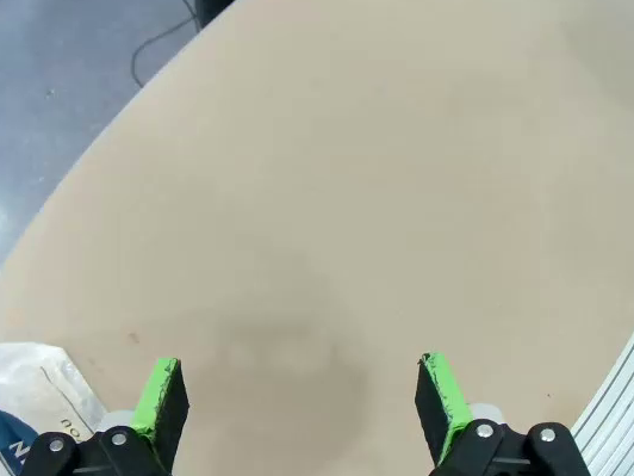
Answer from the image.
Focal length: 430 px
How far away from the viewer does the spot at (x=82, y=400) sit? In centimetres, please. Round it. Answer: 39 cm.
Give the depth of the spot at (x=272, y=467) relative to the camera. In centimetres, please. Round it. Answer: 38 cm.
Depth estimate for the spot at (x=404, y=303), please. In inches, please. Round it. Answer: 16 in.
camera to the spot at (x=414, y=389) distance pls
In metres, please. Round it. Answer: 0.39 m.
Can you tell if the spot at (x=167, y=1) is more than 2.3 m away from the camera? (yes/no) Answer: No.
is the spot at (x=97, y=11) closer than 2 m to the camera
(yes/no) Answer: Yes.
